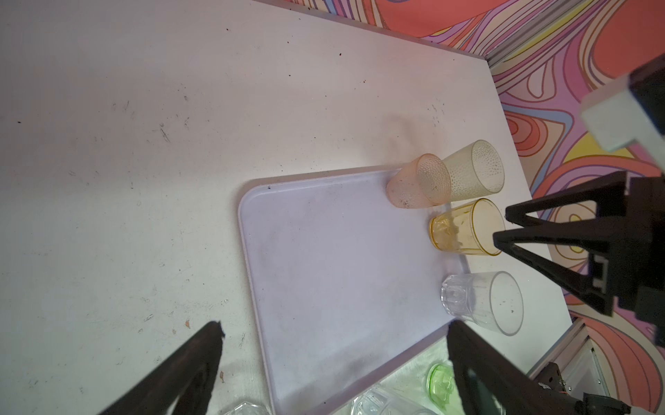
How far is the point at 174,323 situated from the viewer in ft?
0.777

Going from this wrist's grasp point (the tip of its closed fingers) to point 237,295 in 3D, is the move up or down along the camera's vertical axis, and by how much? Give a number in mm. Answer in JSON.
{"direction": "down", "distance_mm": 47}

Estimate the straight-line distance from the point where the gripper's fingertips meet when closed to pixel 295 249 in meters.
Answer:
0.217

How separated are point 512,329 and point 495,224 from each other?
147 mm

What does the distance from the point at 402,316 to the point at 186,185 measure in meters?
0.343

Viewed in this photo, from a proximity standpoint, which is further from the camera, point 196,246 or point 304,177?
point 304,177

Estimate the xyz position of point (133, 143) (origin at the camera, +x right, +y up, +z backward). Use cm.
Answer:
(-21.8, 6.2, -25.2)

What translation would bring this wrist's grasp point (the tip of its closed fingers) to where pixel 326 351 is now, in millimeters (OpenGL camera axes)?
(-9, -126, -203)

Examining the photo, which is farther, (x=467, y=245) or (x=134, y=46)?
(x=467, y=245)

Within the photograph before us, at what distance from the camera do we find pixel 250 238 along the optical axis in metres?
0.283

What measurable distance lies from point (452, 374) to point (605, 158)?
59.6 centimetres

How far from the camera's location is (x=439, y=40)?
0.597m

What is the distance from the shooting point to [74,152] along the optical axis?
229 mm

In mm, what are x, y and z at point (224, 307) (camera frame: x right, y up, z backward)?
(-122, -109, -259)

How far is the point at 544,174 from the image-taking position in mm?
644

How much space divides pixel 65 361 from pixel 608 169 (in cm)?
95.9

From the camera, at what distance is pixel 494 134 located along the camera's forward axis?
606 mm

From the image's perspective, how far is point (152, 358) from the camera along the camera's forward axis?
224 millimetres

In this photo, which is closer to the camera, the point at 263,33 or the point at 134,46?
the point at 134,46

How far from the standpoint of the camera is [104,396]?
8.08 inches

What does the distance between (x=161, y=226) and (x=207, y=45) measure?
0.231m

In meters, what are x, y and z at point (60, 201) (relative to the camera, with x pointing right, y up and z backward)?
(-0.257, 0.002, -0.217)

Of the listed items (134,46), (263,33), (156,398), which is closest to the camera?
(156,398)

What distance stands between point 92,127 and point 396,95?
0.452 metres

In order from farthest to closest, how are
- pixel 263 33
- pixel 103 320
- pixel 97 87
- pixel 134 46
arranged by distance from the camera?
1. pixel 263 33
2. pixel 134 46
3. pixel 97 87
4. pixel 103 320

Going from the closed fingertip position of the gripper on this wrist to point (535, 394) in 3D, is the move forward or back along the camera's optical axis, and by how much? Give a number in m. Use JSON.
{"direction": "back", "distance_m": 0.037}

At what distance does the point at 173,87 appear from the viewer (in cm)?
28.1
